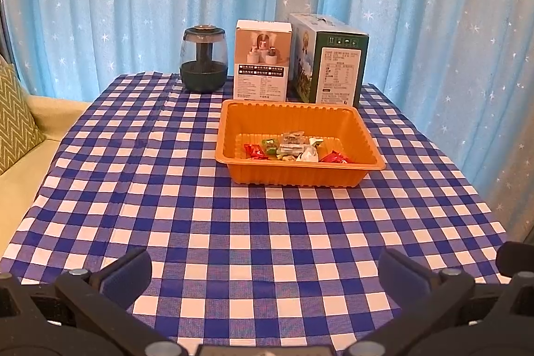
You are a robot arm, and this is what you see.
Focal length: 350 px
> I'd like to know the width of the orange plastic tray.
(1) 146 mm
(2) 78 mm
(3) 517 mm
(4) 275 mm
(4)
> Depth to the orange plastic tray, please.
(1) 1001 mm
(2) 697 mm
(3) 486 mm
(2)
